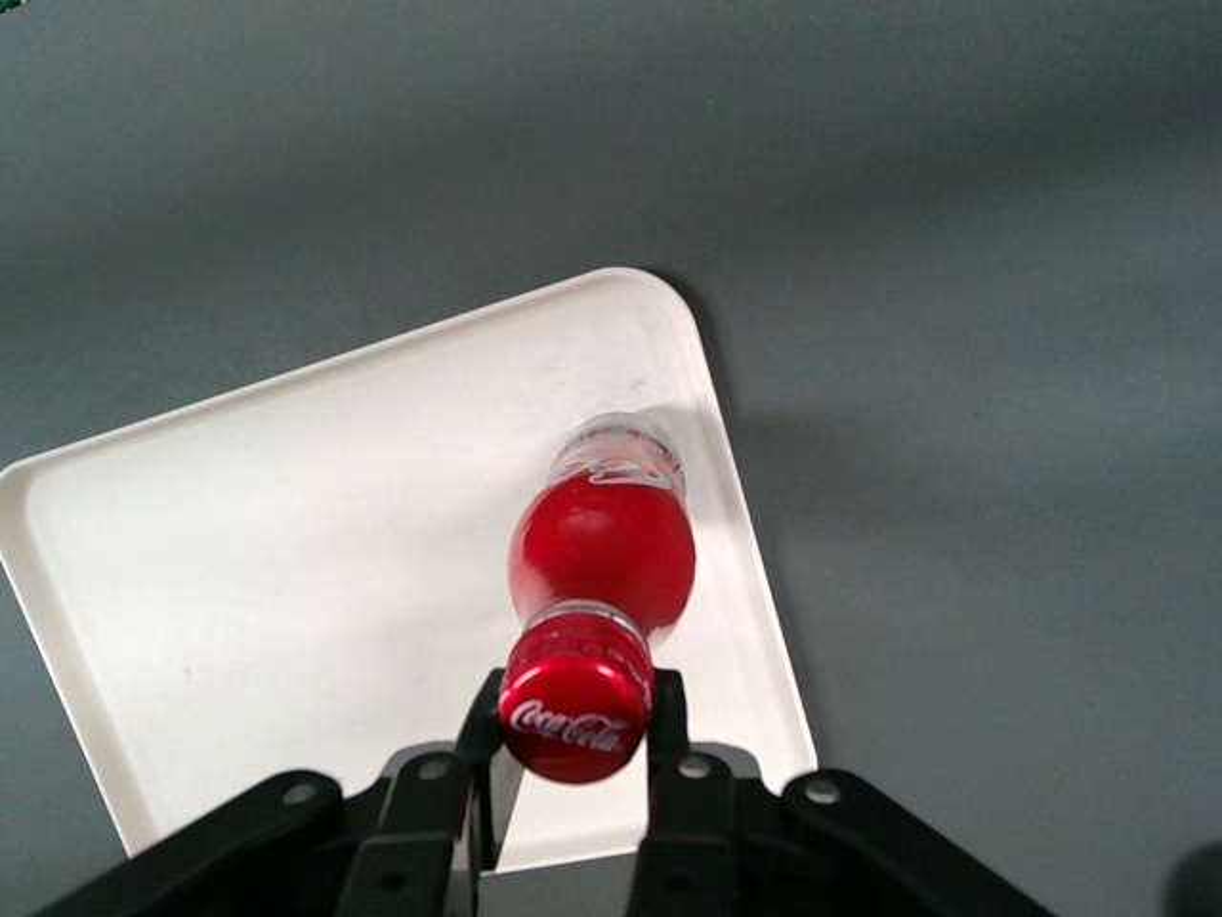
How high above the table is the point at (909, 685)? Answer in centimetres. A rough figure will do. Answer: 0 cm
